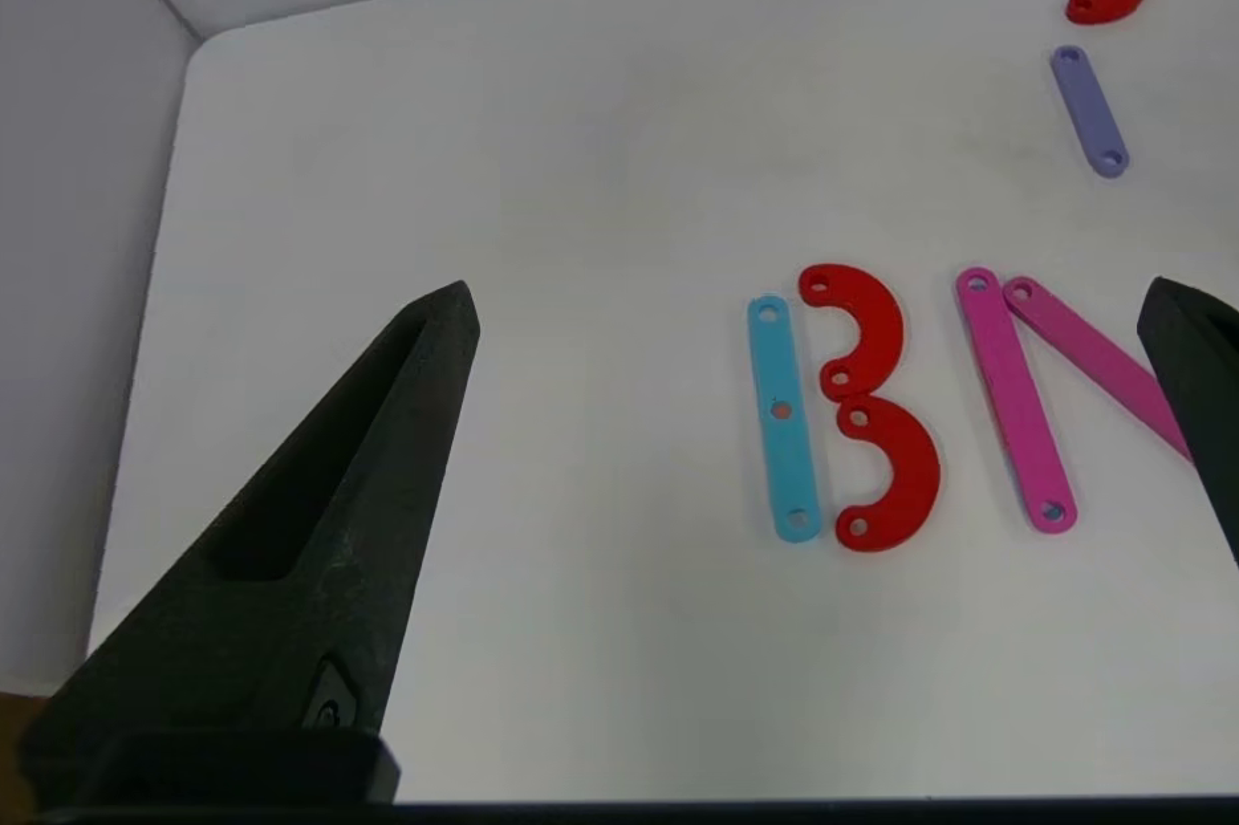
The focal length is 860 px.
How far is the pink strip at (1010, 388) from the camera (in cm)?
39.5
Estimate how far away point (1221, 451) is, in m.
0.10
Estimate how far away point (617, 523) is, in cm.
38.0
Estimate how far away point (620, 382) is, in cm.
41.1
